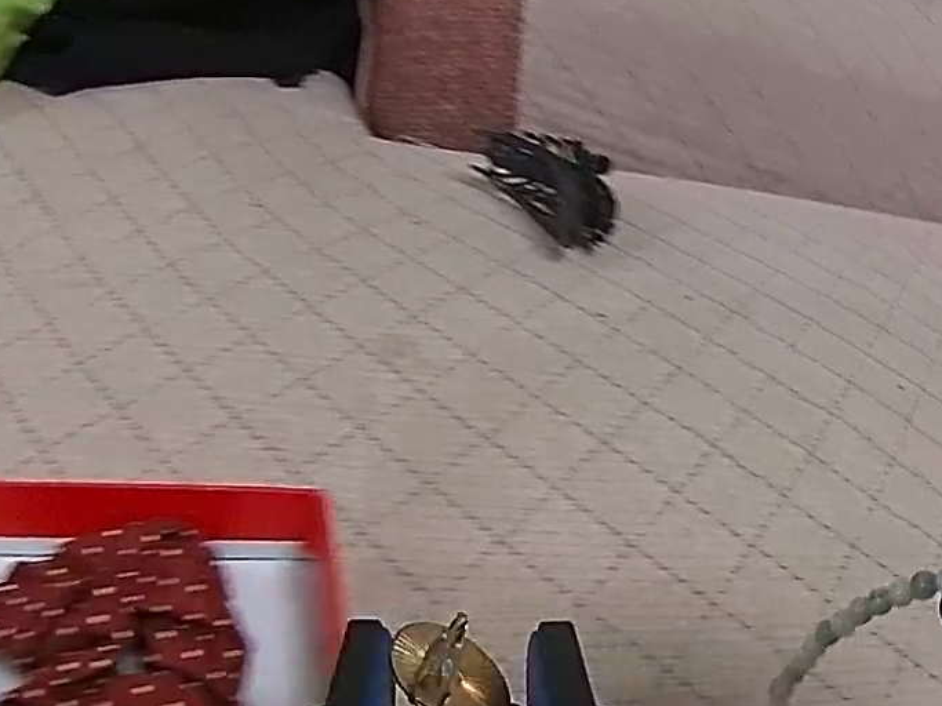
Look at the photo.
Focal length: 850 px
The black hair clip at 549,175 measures 0.05 m across.
